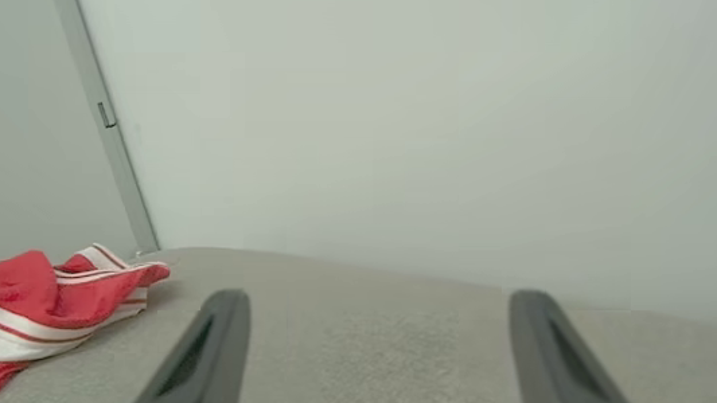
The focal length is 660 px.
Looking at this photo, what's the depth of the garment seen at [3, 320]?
454 mm.
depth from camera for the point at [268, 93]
771 mm.
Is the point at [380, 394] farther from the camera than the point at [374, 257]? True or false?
False.
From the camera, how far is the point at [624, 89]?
535 mm.
